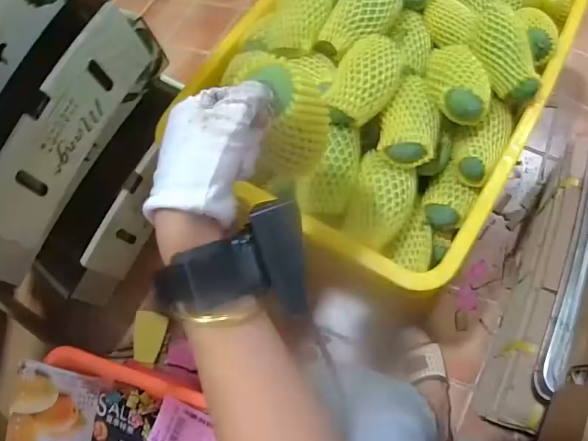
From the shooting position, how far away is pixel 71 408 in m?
0.55

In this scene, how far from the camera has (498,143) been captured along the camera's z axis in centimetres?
47.3

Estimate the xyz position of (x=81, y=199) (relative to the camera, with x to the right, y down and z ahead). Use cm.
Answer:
(-34.1, -3.7, 67.1)

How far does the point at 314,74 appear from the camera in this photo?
0.52 meters

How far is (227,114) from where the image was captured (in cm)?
25.4

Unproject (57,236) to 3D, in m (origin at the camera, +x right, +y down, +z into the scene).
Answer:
(-0.389, 0.019, 0.673)

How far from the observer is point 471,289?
683 millimetres

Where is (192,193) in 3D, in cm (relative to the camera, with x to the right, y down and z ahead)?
(-5.7, -1.5, 25.0)

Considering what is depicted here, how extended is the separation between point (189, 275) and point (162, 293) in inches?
0.80

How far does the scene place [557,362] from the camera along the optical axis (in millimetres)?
392

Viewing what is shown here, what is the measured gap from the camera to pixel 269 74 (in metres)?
0.30

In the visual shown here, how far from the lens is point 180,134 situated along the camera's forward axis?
25.9 centimetres

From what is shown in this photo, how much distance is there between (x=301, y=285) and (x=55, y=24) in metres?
0.46

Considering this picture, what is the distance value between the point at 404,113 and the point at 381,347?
34.7cm

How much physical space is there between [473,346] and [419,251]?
0.25m

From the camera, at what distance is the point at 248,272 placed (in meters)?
0.27
